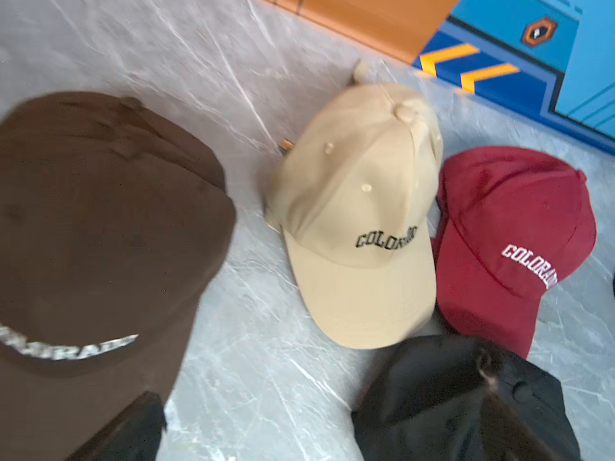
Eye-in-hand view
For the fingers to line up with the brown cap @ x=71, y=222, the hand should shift 137 mm to the left.
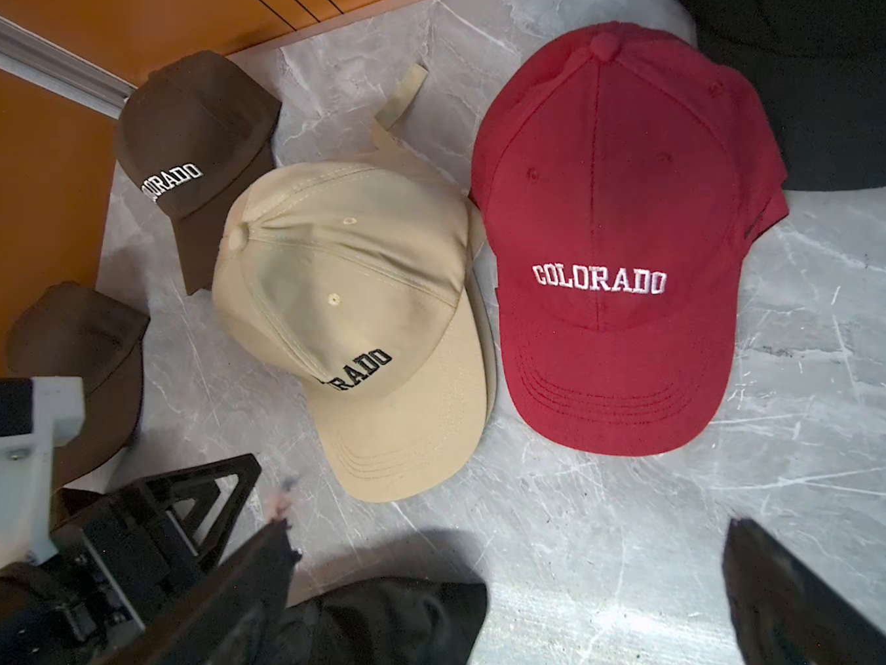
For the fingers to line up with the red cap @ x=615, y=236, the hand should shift 56 mm to the right.
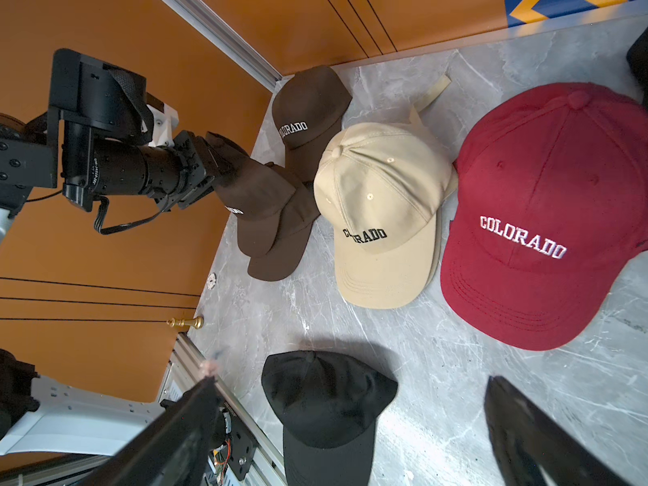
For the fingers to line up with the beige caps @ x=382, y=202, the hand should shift 39 mm to the right.
